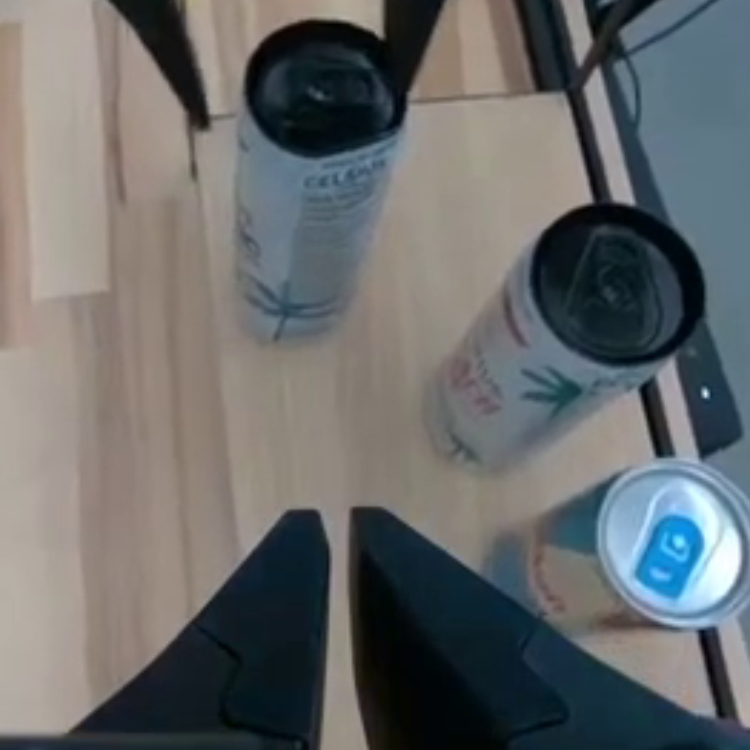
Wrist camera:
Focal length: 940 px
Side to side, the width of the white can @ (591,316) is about 0.05 m.
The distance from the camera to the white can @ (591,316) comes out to 0.29 m.
